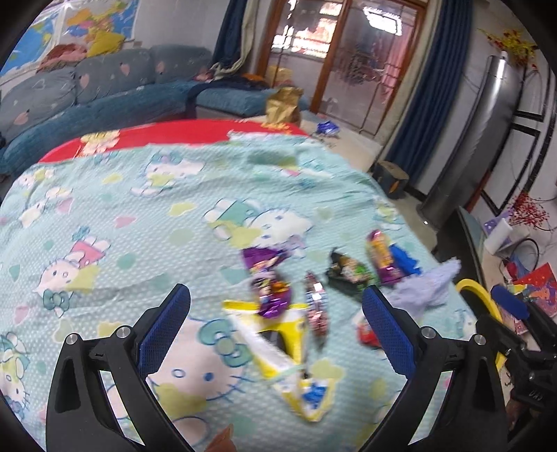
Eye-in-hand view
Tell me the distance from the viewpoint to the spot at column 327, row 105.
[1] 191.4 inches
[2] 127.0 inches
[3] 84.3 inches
[3]
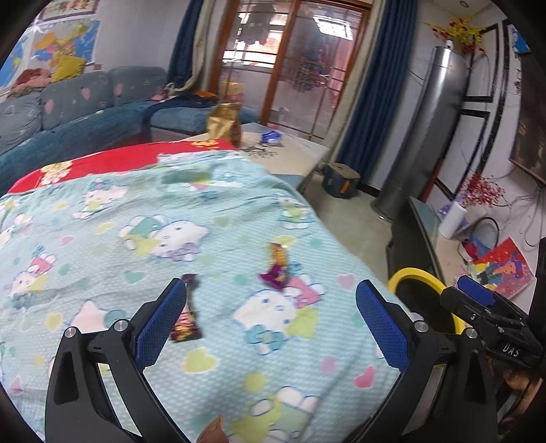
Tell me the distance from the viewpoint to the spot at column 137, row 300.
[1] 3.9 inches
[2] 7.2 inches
[2]
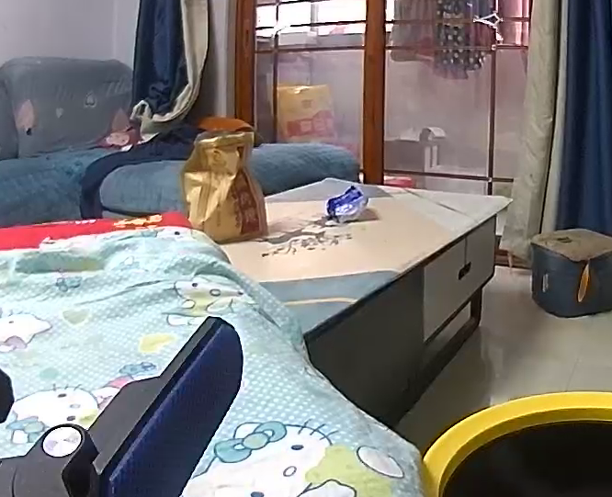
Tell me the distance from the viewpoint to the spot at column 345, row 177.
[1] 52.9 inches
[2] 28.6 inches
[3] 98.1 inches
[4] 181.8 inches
[3]
